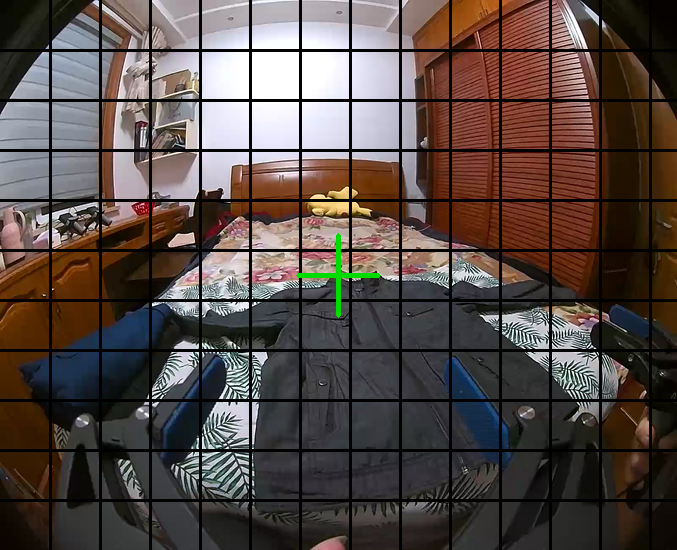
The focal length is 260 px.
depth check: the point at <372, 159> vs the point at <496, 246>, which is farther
the point at <372, 159>

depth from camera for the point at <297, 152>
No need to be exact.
roughly 2.03m

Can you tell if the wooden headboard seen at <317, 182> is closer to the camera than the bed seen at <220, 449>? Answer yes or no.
no

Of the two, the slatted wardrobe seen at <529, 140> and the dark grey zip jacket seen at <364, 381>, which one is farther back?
the slatted wardrobe

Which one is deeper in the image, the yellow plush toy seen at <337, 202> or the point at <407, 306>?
the yellow plush toy seen at <337, 202>

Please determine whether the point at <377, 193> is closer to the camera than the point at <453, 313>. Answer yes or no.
no

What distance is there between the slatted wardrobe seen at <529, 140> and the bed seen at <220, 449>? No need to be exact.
roughly 1.45m

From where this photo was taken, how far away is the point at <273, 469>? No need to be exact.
roughly 0.24m

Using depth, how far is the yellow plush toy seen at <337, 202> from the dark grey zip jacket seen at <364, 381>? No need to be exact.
roughly 1.73m

